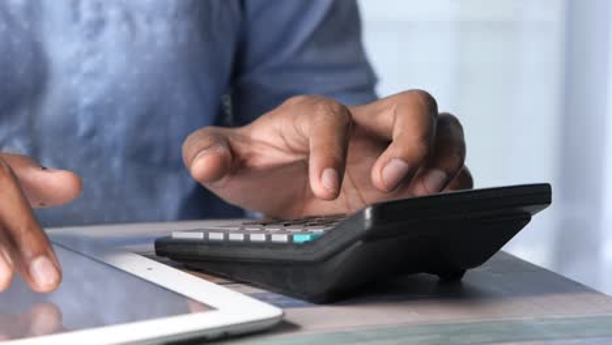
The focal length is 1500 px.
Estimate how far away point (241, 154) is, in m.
0.936
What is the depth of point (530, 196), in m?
0.704
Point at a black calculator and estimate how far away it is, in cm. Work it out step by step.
Location: (360, 242)
Endpoints: (160, 254), (548, 203)
Size in pixels = √((548 - 160)² + (254 - 203)²) = 391 px
Actual size ≈ 18.0 cm
Depth = focal length · actual size / size in pixels = 1500 · 18.0 / 391 = 69.1 cm
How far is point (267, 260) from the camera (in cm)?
69.9
